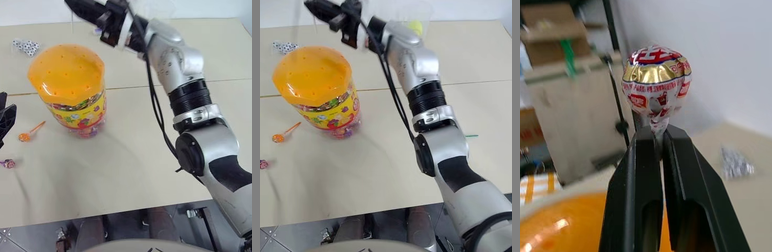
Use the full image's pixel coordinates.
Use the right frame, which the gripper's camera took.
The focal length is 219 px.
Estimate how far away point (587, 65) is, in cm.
89.5
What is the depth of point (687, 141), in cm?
7.8
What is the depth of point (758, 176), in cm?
43.6
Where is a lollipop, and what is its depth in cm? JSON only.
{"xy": [658, 80], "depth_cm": 7.4}
